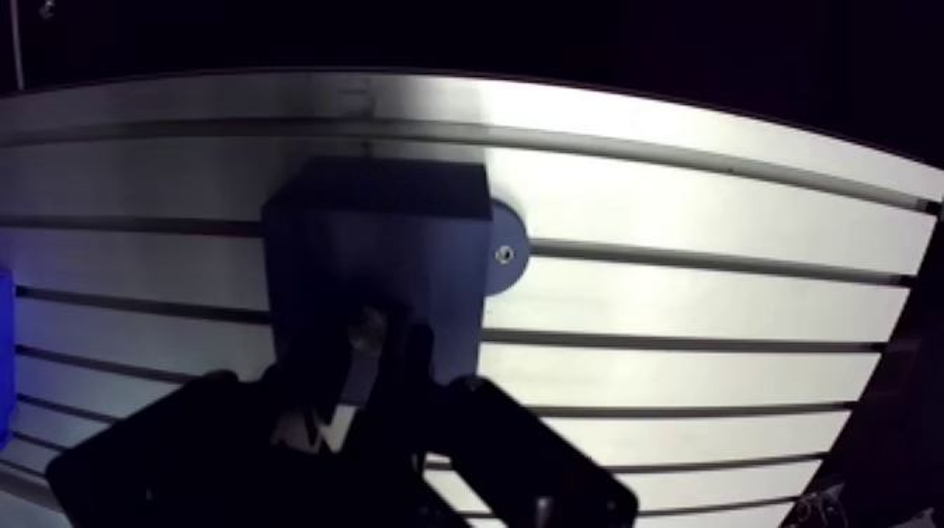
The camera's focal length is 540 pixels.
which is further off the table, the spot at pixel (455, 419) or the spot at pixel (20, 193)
the spot at pixel (455, 419)
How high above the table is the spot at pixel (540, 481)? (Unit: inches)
about 6.0 inches
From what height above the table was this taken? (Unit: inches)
about 8.8 inches
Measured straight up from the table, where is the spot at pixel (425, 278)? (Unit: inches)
about 2.8 inches
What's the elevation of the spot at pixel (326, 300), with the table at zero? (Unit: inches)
about 2.8 inches
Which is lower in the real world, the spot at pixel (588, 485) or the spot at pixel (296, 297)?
the spot at pixel (296, 297)
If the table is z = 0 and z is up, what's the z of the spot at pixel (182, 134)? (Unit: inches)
about 0.0 inches
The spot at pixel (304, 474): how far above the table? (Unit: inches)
about 6.2 inches
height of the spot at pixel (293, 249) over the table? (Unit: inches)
about 2.7 inches
